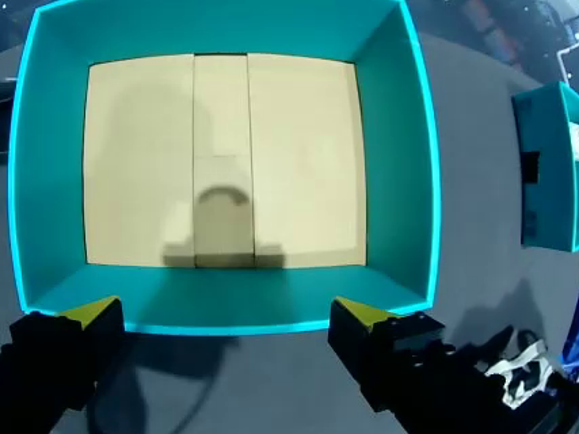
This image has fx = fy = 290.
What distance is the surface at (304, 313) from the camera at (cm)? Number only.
22.4
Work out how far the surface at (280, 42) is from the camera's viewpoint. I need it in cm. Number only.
29.3
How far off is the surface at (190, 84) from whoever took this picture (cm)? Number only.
30.1
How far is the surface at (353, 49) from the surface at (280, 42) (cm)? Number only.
9.3
